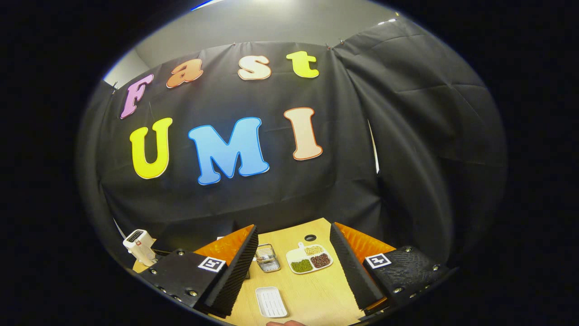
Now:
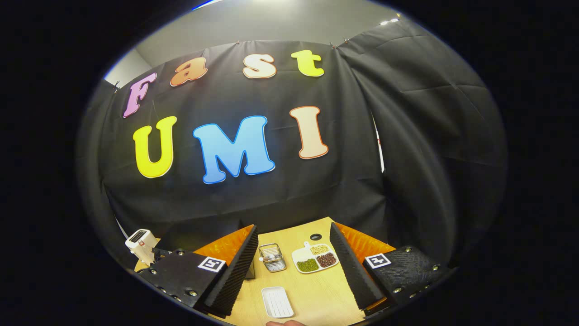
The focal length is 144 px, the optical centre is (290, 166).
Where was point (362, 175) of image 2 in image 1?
[357, 176]
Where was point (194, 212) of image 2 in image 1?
[190, 212]
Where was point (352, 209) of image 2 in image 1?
[347, 210]
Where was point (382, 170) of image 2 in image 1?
[377, 171]
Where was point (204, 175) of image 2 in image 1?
[199, 176]
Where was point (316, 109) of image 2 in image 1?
[311, 111]
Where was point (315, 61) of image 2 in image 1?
[310, 63]
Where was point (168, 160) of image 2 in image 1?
[164, 161]
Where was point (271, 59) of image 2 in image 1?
[266, 60]
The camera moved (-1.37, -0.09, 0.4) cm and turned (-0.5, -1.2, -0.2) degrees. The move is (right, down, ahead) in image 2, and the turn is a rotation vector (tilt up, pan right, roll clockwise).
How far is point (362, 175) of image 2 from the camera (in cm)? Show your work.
Match in image 1: (357, 176)
Lens distortion: too large to triangulate
Depth ≈ 73.4 cm
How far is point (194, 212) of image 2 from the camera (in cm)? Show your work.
Match in image 1: (190, 212)
Lens distortion: too large to triangulate
Depth ≈ 55.1 cm
